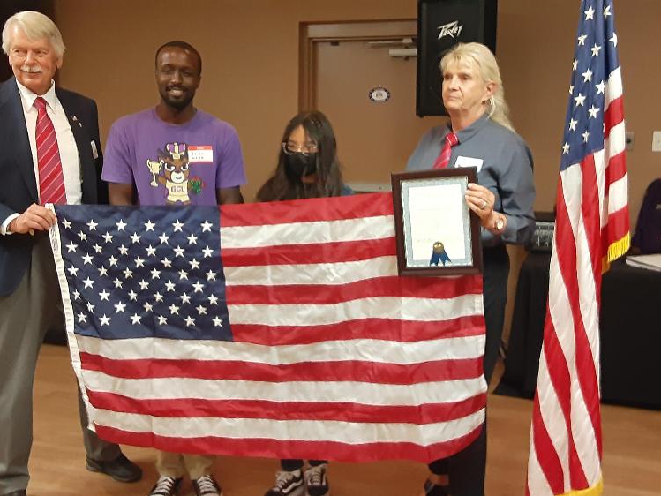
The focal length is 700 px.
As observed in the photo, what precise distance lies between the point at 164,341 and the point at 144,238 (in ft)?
1.11

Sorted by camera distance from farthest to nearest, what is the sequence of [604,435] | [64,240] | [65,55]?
1. [65,55]
2. [604,435]
3. [64,240]

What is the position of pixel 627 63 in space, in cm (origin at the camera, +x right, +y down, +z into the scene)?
(177, -111, 412)

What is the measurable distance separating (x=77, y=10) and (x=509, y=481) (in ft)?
15.1

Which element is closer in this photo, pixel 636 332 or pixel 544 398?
pixel 544 398

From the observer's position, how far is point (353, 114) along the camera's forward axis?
16.0ft

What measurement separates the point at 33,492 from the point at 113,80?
350 cm

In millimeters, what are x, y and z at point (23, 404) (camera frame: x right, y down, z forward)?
(-1044, 533, 2418)

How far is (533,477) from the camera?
2.09 meters

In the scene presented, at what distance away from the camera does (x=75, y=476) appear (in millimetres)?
2804

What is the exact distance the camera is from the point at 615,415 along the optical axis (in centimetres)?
346

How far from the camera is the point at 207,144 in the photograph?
237 cm

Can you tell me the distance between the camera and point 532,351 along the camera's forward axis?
3.64m

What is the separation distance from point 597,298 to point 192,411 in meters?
1.31

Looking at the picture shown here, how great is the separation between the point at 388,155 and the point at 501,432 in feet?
7.24

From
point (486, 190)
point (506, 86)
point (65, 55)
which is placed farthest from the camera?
point (65, 55)

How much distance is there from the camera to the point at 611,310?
350 cm

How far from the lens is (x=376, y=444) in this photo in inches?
85.0

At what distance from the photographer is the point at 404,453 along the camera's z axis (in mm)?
2128

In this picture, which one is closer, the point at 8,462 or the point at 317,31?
the point at 8,462

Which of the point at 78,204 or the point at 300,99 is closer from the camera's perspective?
the point at 78,204

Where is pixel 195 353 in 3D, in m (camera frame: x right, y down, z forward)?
(-0.44, 0.34, 2.28)

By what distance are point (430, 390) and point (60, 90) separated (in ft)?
5.34
